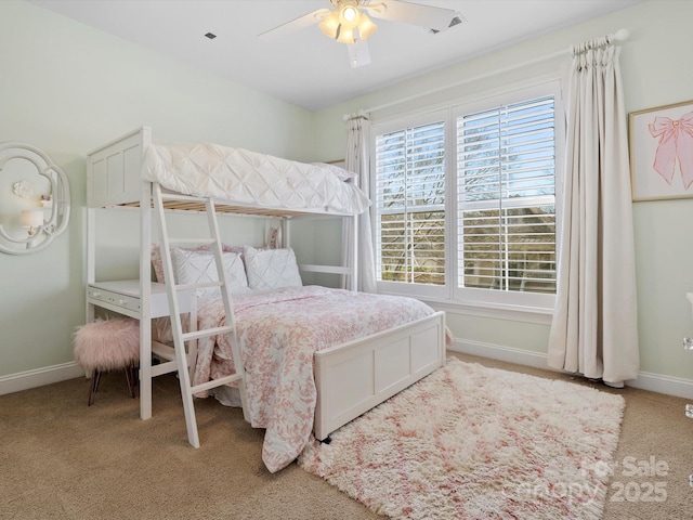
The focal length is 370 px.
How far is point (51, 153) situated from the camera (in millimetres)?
2721

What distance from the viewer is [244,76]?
12.2 ft

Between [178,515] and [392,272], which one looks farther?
[392,272]

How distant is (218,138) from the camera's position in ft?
12.2

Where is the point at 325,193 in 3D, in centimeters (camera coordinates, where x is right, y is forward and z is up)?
(-18, 321, 57)

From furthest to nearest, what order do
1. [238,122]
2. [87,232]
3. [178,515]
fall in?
[238,122] → [87,232] → [178,515]

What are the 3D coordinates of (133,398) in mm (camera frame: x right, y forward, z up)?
(-1426, 2494, -925)

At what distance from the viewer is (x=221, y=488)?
1.57 m

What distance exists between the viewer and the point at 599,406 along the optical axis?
2.30 m

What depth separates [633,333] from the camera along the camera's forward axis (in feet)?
8.36

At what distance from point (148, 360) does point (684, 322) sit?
3451mm

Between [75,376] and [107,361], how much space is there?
33.0 inches

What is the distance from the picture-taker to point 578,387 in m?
2.62

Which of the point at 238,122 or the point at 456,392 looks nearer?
the point at 456,392

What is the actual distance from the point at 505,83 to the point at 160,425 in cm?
362

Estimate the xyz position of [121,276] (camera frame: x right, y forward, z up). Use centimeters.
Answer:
(-187, 310, -14)

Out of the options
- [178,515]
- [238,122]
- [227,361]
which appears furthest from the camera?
[238,122]

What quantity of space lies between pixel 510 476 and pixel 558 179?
2288 mm

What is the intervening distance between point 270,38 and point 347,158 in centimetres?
195

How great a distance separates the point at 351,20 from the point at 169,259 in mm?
1615

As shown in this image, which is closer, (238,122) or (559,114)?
(559,114)

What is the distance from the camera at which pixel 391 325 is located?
2463 mm

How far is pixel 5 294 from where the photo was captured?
8.36ft
